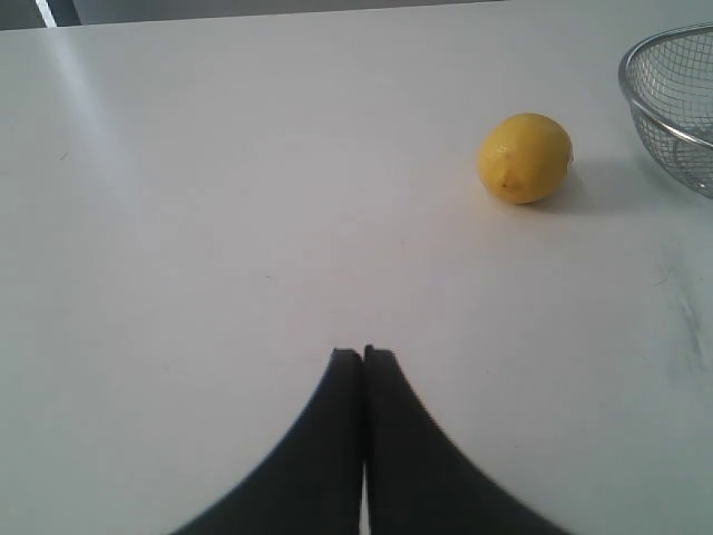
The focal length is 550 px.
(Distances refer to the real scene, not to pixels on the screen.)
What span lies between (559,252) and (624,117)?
7.37 inches

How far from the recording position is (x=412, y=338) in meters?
0.286

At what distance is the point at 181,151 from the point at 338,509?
413mm

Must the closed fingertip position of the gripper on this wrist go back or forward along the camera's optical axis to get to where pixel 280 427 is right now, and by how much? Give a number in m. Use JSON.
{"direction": "forward", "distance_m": 0.130}

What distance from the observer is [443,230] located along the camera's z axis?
0.353 metres

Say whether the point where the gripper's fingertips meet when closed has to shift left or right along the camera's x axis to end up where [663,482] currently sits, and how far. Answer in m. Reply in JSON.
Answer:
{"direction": "right", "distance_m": 0.124}

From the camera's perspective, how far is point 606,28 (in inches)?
23.33

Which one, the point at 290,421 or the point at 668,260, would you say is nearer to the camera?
the point at 290,421

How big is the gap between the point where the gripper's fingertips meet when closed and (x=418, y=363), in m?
0.160

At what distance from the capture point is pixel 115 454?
0.243 meters

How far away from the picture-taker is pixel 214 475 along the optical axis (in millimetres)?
234

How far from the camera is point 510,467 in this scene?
23.2cm

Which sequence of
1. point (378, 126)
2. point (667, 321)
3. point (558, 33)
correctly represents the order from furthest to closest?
point (558, 33) → point (378, 126) → point (667, 321)

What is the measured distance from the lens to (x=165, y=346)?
0.288 m

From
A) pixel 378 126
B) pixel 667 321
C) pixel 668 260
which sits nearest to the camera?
pixel 667 321

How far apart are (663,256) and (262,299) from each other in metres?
0.236

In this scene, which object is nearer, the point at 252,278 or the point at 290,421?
the point at 290,421

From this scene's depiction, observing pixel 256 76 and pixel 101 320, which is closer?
pixel 101 320

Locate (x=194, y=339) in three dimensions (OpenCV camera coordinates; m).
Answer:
(-0.085, 0.051, 0.290)

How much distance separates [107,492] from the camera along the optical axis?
23.0 cm

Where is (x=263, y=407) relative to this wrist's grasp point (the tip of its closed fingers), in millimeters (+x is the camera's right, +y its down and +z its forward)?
(-45, 45, 138)

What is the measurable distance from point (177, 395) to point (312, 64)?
39.0 cm

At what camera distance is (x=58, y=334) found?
295mm

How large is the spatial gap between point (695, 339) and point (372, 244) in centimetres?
18.0

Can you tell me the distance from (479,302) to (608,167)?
171 mm

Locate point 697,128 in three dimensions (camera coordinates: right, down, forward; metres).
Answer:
(0.258, -0.086, 0.417)

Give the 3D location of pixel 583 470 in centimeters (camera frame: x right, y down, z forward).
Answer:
(9.5, 9.5, 23.0)
